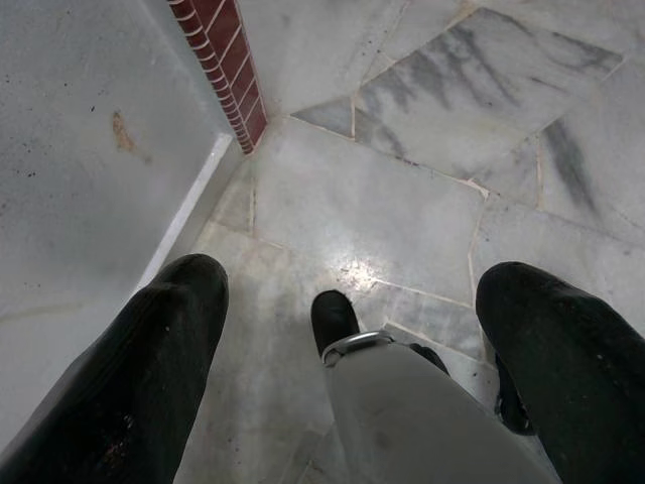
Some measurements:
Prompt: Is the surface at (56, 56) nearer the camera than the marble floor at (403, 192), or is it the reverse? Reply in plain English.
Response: Should be the surface at (56, 56).

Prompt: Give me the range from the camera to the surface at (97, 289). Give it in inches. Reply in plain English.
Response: Roughly 17.3 in from the viewpoint.

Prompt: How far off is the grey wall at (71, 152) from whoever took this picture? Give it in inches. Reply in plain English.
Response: Depth: 12.0 in.

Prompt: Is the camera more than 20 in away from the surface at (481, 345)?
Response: Yes

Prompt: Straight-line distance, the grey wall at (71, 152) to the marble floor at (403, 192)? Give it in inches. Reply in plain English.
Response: I get 19.2 in.

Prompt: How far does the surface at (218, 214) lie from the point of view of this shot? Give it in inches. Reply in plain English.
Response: The surface at (218, 214) sits about 25.9 in away.

